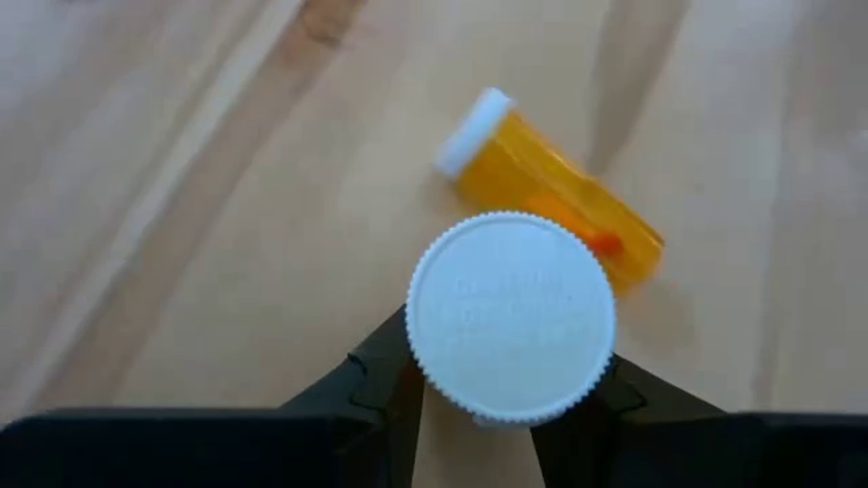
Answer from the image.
Input: What distance separates the white cap located at [510, 300] from the camera in cm? Return JSON.
Output: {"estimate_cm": 6.0}
Input: Tell me if the white cap located at [510, 300] is wider than 4cm. Return JSON.
Output: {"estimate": false}
Input: How far from the camera would you say the orange-yellow bottle is in cm? Return JSON.
Output: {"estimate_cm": 11.7}
